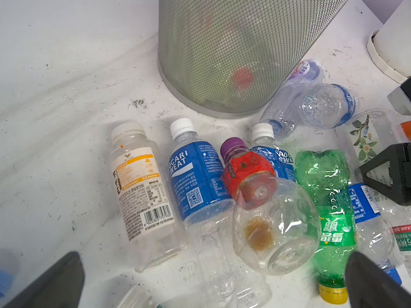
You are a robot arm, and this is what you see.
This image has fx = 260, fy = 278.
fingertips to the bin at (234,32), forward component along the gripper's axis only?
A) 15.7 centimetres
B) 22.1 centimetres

B) 22.1 centimetres

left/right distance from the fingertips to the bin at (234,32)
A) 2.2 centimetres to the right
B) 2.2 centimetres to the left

A) 2.2 centimetres to the right

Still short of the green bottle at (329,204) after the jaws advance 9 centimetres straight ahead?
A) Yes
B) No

A) Yes

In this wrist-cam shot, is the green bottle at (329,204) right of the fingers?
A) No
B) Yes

B) Yes

